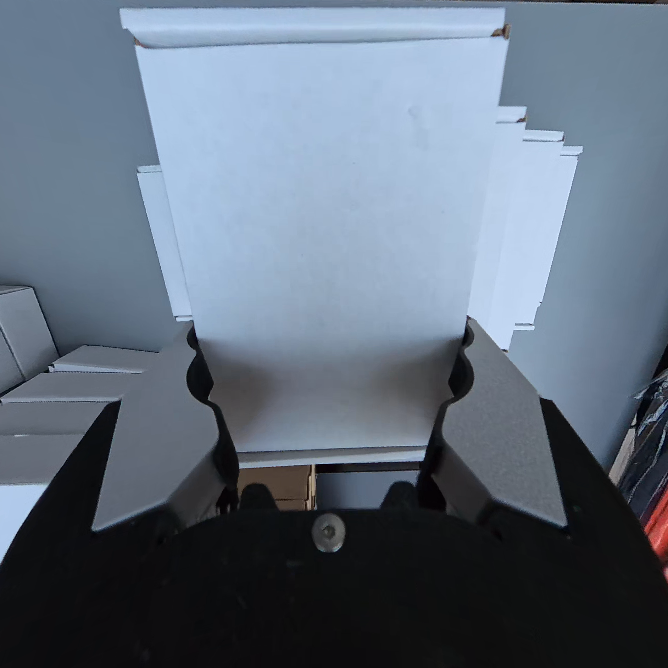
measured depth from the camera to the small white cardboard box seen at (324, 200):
9 cm
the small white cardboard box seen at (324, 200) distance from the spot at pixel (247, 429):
10 cm
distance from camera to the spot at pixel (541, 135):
19 cm
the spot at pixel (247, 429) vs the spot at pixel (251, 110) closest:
the spot at pixel (251, 110)
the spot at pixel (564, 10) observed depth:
28 cm
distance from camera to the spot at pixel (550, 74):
30 cm
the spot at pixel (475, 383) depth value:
9 cm
